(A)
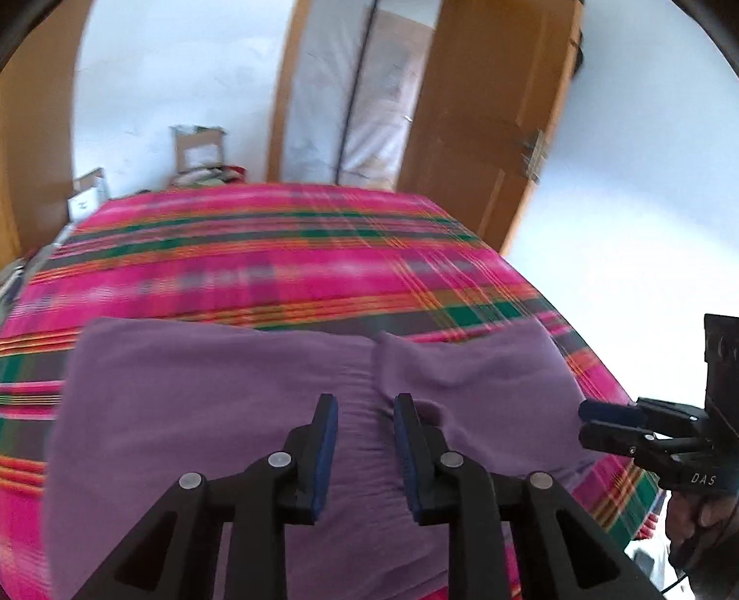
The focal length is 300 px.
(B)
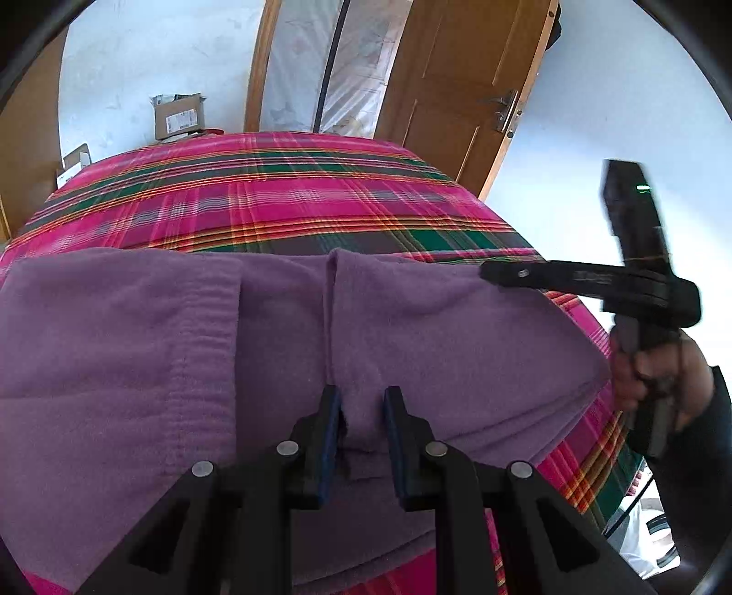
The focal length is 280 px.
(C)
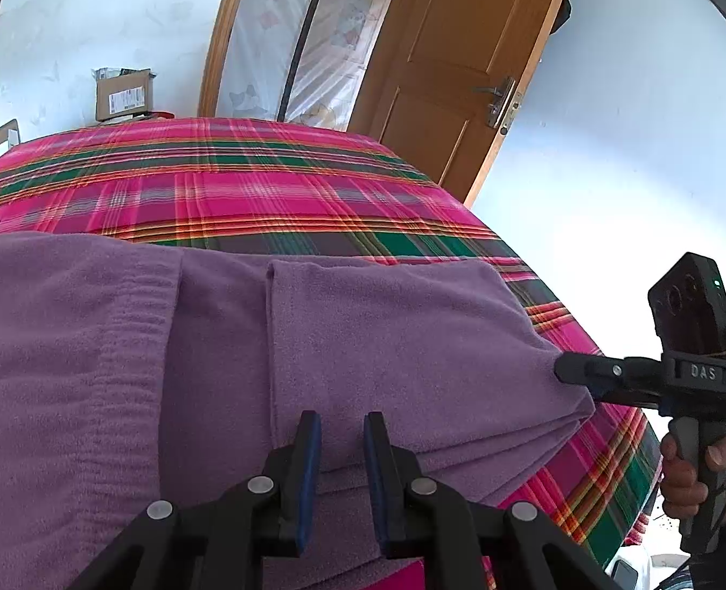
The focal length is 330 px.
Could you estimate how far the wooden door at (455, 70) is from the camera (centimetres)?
96.3cm
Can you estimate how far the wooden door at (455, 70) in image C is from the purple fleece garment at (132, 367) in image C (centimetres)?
128.2cm
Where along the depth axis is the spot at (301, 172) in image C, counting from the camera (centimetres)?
37.1cm
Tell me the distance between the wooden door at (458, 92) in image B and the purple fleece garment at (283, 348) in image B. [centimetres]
125.8cm
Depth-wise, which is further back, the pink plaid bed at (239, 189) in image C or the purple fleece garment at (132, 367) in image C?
The pink plaid bed
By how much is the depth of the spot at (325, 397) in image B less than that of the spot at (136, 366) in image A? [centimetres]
4.0cm
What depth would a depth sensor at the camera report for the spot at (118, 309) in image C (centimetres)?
10.9cm
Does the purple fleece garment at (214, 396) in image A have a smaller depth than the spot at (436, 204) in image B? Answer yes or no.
Yes
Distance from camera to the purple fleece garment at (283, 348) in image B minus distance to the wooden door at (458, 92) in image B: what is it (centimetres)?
-68.2cm
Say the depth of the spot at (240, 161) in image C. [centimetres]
35.5cm
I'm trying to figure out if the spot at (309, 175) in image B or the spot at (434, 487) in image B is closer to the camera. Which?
The spot at (434, 487) in image B
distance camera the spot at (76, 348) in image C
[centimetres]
9.1cm
